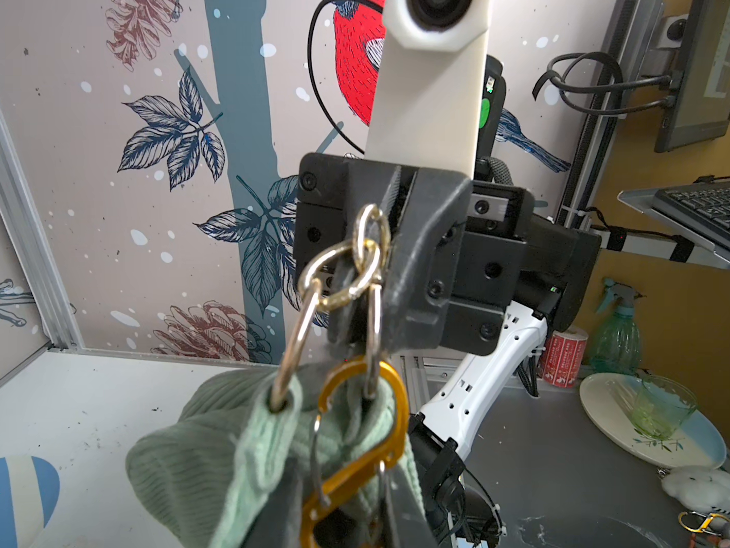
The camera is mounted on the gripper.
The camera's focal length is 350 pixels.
Between the surface at (x=658, y=299) and the orange clasp near (x=396, y=421), which is nearer the lens? Use a full sentence.
In the comparison between the orange clasp near (x=396, y=421) and the surface at (x=658, y=299), the closer to the camera is the orange clasp near (x=396, y=421).
What distance is there between the orange clasp near (x=396, y=421) and the surface at (x=500, y=285)? Use a full sentence.
The segment joining the orange clasp near (x=396, y=421) and the surface at (x=500, y=285) has a length of 9.1 centimetres.
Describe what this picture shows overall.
A robot arm with a black and white mount is in the middle of a work area, with green ribbed fabric, metal rings and a gold carabiner close to the camera. Behind it is a wall decorated with leaves, pinecones and a red bird. On the right are a plate holding a clear green cup, a spray bottle, a keyboard and part of a screen.
how far away is the surface at (x=444, y=415) from the camera in this shot
Use a full sentence.
The depth at the surface at (x=444, y=415) is 42.6 centimetres.
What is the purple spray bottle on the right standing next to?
The spray bottle is green rather than purple, and it stands next to a red and white cylinder.
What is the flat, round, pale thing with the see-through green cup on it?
A plate
The surface at (x=691, y=313) or the surface at (x=409, y=221): which one is nearer the camera? Use a full sentence.
Comparing the surface at (x=691, y=313) and the surface at (x=409, y=221), the smaller distance from the camera belongs to the surface at (x=409, y=221).
